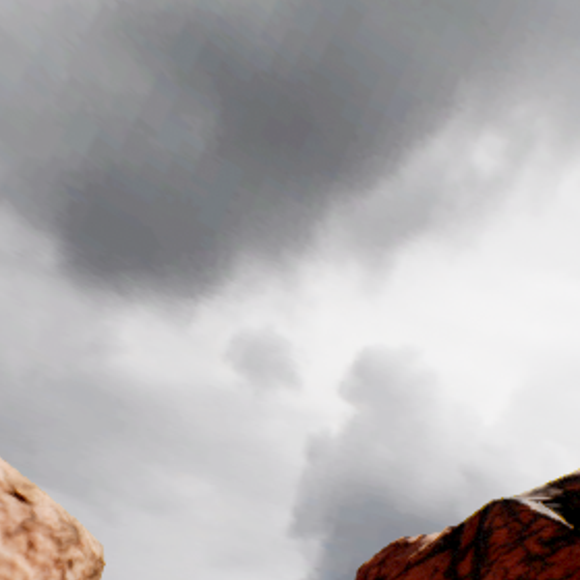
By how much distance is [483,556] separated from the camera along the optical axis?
43.4 feet

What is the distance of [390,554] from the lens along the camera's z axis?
61.6ft

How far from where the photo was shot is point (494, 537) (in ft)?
43.7

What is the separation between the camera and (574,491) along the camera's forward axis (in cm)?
1500

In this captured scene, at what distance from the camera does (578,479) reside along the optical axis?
15488mm

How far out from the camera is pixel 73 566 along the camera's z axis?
3978 cm

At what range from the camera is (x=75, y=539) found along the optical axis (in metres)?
41.0

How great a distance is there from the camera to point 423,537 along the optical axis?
60.9 ft

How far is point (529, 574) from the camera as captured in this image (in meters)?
11.7
